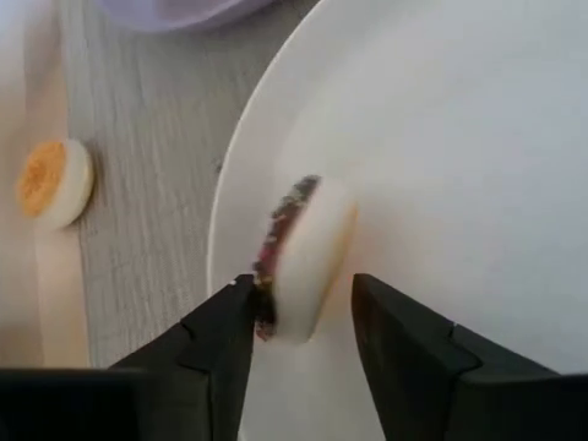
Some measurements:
Judging from the image, how far is point (32, 181) from point (548, 226) (cm)? Reply in plain English.
Answer: I get 24.3 cm.
closer one? point (241, 52) / the white plate near (512, 159)
Reply in plain English.
Answer: The nearer one is the white plate near (512, 159).
